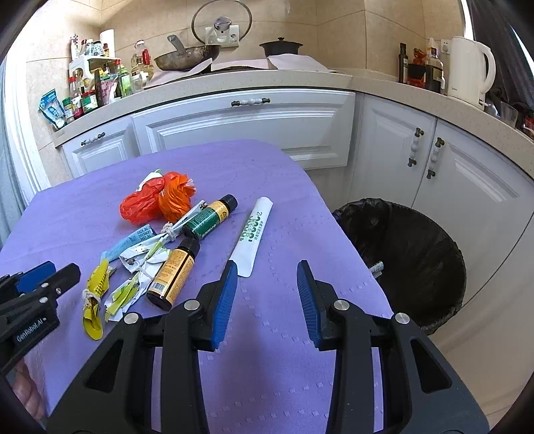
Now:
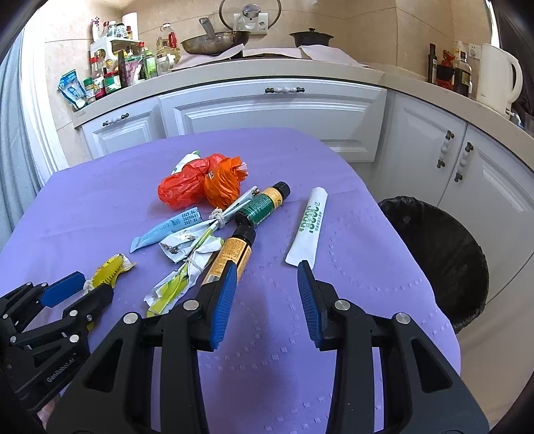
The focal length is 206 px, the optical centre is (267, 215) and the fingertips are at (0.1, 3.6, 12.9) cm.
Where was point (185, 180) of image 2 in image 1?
[142, 198]
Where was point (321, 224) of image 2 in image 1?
[261, 233]
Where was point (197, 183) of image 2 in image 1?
[153, 200]
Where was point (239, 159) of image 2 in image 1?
[186, 176]
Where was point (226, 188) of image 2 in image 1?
[175, 204]
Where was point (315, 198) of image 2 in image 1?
[259, 208]
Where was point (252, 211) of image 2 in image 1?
[197, 225]
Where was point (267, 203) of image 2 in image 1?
[211, 216]
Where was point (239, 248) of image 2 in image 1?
[180, 258]
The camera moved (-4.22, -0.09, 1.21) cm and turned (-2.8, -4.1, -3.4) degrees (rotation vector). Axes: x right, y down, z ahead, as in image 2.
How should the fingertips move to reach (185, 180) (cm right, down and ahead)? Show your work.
Match in image 1: (142, 198)
Lens distortion: too large to triangulate
Depth: about 20.9 cm
Right of the camera: about -9.0 cm
Down from the camera: about -3.8 cm
Offset = (right, down, depth) - fingertips = (-9.0, -3.8, 20.9) - (0.1, 3.6, 12.9) = (-9.1, -7.4, 8.0) cm
Between the fingers? no
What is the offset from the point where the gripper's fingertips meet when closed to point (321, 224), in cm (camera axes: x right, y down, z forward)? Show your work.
Match in image 1: (261, 233)
Lens distortion: small
Without the rotation = (261, 233) rotated by (2.8, 4.1, 3.4) degrees = (275, 223)
Parallax in x = 275 - 321 = -46 px
Pixels from centre = 275 - 267 = 8 px
Depth = (focal length * move right - pixels from centre * move ahead) / parallax = (206 * (-4.22) - 8 * 1.21) / (-46) = (-869.32 - 9.68) / (-46) = -879 / (-46) = 19.1 cm
Right of the camera = (x - centre x) * depth / focal length = (321 - 267) * 19.1 / 206 = 5.0 cm
Down from the camera = (y - centre y) * depth / focal length = (224 - 215) * 19.1 / 206 = 0.8 cm
Offset = (right, down, depth) - fingertips = (5.0, 0.8, 19.1) - (0.1, 3.6, 12.9) = (4.9, -2.8, 6.2) cm
Between the fingers? no
